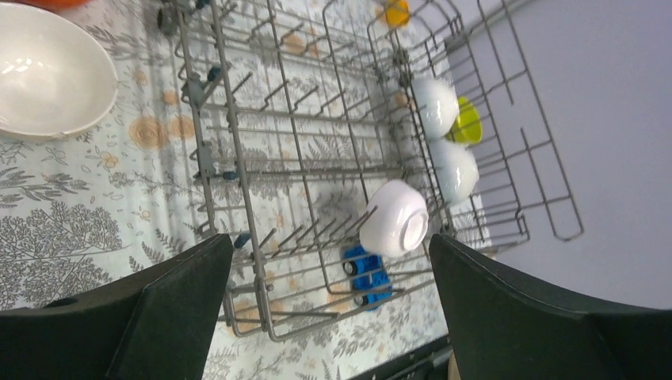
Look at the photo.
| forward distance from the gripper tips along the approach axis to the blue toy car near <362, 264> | 16 cm |
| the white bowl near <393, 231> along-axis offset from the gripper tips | 16 cm |
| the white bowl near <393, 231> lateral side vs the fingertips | Right |
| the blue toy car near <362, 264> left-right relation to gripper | Right |
